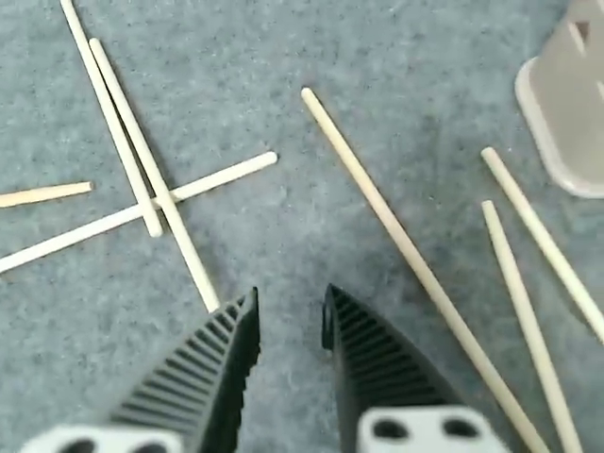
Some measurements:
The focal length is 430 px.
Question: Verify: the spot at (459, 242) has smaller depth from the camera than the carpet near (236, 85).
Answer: yep

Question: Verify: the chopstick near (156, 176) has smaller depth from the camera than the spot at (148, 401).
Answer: nope

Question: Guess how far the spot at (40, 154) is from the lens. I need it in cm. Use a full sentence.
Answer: Relative to the camera, the spot at (40, 154) sits at a depth of 20.4 cm.

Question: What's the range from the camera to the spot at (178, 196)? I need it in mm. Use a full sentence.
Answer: Seen from the camera, the spot at (178, 196) lies at a depth of 191 mm.

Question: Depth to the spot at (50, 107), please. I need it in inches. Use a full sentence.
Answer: The spot at (50, 107) has a depth from the camera of 8.3 in.

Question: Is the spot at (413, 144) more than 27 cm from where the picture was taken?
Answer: nope

